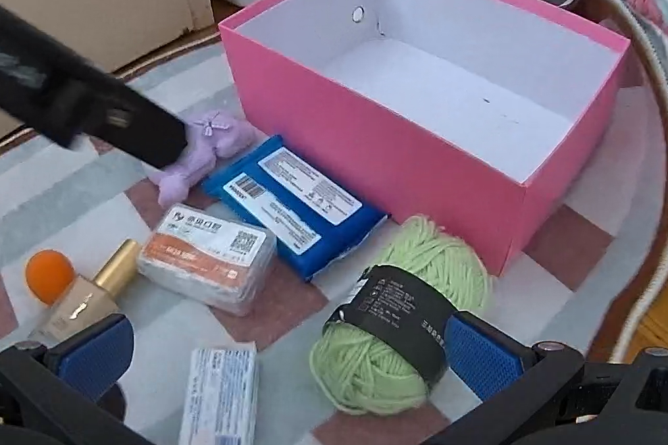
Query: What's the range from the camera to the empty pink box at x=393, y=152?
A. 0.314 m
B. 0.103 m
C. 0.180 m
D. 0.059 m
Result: A. 0.314 m
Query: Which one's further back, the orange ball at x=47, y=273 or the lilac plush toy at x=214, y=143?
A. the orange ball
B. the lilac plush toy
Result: B. the lilac plush toy
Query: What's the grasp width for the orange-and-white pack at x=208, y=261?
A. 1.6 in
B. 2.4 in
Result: B. 2.4 in
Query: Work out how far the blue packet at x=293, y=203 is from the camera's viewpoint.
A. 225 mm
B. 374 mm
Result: B. 374 mm
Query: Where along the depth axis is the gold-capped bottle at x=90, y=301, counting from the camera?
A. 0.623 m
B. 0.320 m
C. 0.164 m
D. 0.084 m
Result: B. 0.320 m
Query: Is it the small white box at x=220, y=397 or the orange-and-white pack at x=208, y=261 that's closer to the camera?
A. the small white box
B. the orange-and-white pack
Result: A. the small white box
